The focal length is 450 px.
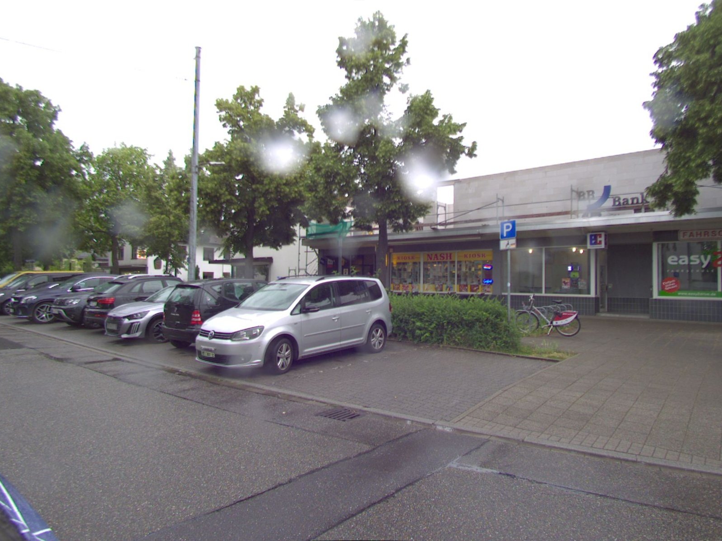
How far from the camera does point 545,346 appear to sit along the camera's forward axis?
9927 millimetres

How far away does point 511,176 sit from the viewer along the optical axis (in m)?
20.3

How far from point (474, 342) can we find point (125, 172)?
103ft

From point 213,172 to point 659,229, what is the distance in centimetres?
1871

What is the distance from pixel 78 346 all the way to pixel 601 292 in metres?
18.7

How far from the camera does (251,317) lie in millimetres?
7595

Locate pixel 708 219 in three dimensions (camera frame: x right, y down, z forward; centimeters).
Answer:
(1179, -169, 1523)

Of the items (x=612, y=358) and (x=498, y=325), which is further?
(x=498, y=325)

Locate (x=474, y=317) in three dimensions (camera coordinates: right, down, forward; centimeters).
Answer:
(260, 104, 1030)

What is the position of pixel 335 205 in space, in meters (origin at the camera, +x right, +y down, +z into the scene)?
(-0.90, -2.26, 16.02)

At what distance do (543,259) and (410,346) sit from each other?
11.5 meters

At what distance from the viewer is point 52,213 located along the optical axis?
28.1m

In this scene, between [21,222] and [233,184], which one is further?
[21,222]

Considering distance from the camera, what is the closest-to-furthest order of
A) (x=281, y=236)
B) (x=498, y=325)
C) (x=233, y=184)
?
(x=498, y=325) < (x=233, y=184) < (x=281, y=236)

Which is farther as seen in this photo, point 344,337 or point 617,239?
point 617,239

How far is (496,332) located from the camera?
10.2m

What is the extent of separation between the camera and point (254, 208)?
22617mm

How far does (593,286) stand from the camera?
18.4m

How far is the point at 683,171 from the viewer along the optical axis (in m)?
10.7

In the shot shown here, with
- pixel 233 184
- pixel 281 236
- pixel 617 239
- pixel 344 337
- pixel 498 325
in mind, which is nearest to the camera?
pixel 344 337

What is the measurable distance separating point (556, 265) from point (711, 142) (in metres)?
9.94

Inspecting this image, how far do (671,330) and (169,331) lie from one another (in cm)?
1421

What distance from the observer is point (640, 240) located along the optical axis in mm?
17310
